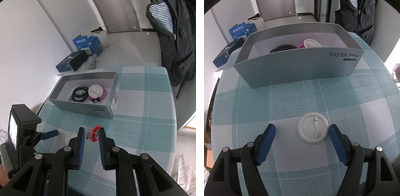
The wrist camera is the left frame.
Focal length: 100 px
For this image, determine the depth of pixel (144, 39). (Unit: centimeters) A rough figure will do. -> 133 cm.
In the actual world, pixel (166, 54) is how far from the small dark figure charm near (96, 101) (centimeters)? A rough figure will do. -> 36 cm.
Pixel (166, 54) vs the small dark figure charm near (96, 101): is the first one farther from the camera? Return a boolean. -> True
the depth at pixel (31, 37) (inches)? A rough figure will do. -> 28 in.
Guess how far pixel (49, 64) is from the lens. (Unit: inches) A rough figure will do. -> 39 in.
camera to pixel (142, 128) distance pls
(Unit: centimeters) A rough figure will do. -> 18 cm.
